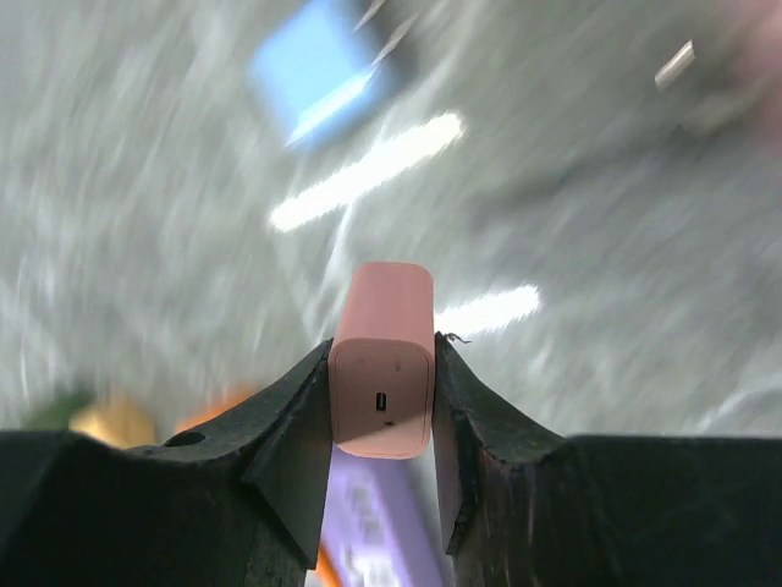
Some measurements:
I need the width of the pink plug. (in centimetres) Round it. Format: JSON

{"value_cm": 3}

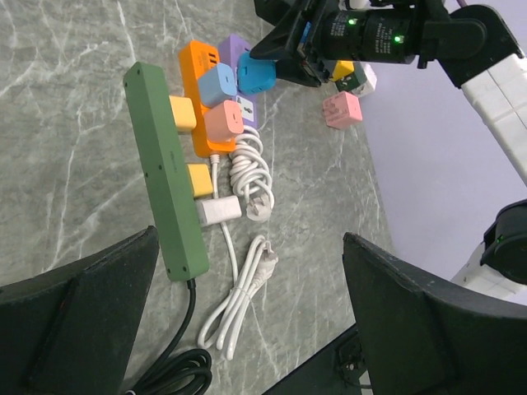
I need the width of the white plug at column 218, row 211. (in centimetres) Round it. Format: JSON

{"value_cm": 3}

